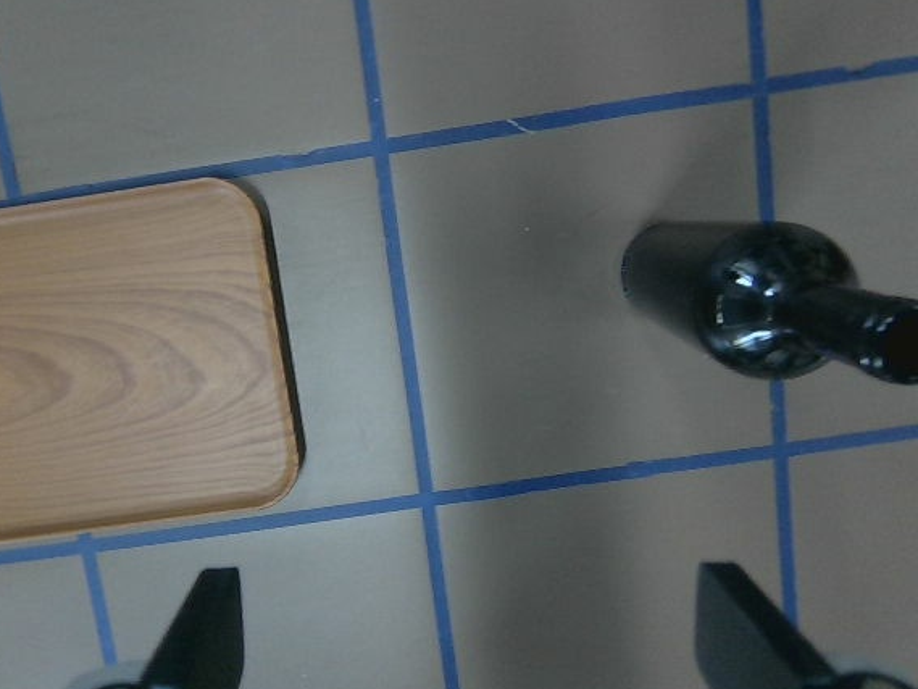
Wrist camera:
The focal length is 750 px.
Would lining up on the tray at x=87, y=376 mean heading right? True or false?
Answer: false
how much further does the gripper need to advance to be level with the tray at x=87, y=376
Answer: roughly 13.8 inches
